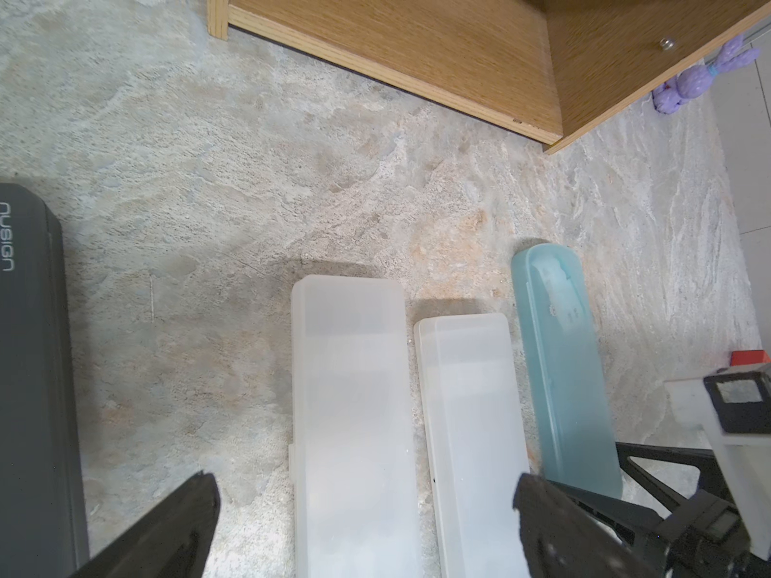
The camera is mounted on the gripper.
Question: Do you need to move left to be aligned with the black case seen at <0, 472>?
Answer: Yes

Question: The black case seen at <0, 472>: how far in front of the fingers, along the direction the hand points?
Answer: About 1.6cm, forward only.

